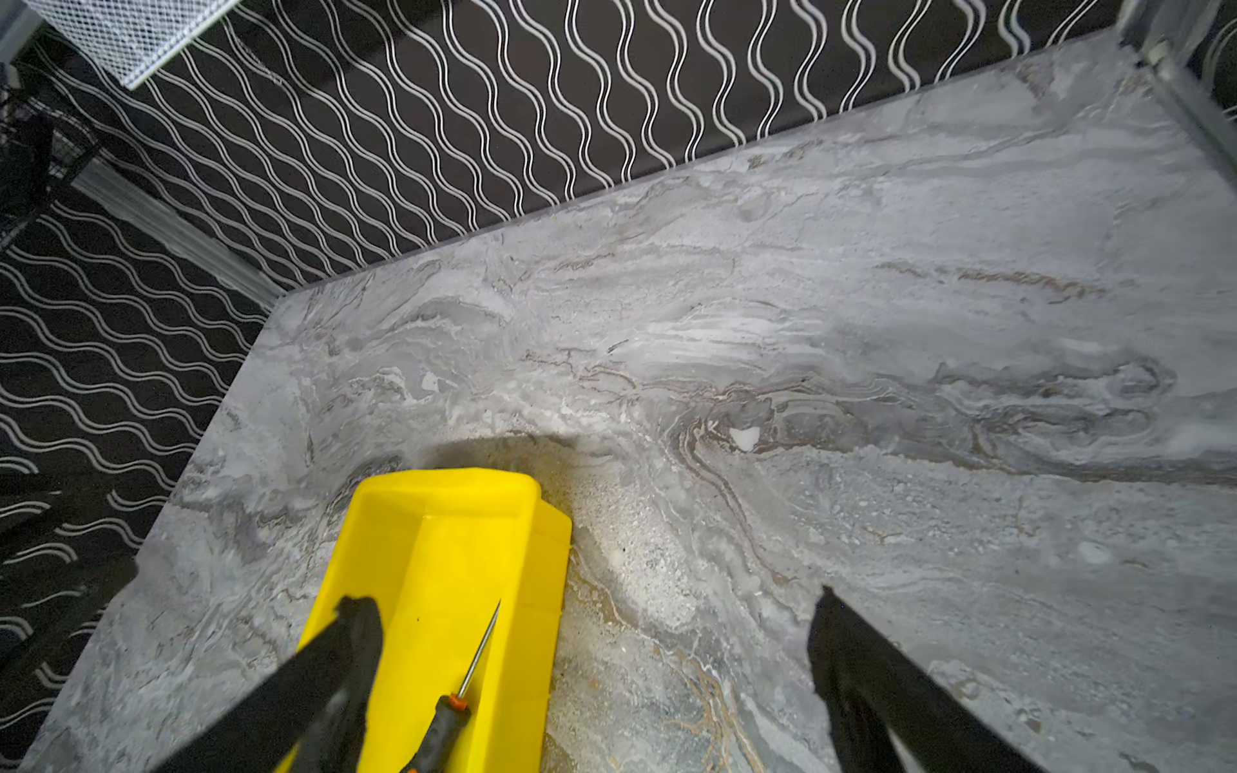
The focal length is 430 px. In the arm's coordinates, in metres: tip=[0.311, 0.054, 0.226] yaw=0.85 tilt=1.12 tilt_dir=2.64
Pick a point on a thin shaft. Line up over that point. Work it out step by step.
Thin shaft: pixel (466, 685)
Going straight down, the gripper lands at: (741, 667)
Gap right in the picture ≈ -0.197 m
Gap up in the picture ≈ -0.006 m
Picture right, in the arm's axes = (cos(yaw), sin(yaw)) = (cos(0.85), sin(0.85)) = (0.660, 0.751)
Picture up, in the arm's axes = (-sin(yaw), cos(yaw)) = (-0.751, 0.660)
Move = gap right × picture right + gap up × picture up = -0.197 × (0.660, 0.751) + (-0.006) × (-0.751, 0.660) = (-0.126, -0.152) m
New position = tip + move = (0.311, 0.054) + (-0.126, -0.152) = (0.185, -0.098) m
Length of the move = √((-0.126)² + (-0.152)²) = 0.197 m
Lined up to begin with (within 0.02 m)? 0.197 ≥ 0.02, so no
